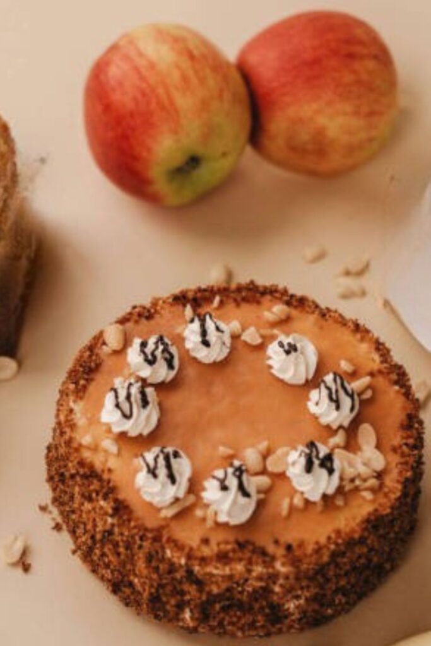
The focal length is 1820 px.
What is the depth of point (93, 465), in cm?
76.8
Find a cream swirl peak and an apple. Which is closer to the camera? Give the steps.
Cream swirl peak: pixel (231, 493), depth ~ 74.8 cm
Apple: pixel (165, 113), depth ~ 86.9 cm
Compare the depths: 74.8 < 86.9
Answer: cream swirl peak
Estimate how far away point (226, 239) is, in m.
0.911
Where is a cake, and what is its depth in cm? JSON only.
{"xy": [238, 460], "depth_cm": 76.6}
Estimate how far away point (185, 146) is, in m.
0.874
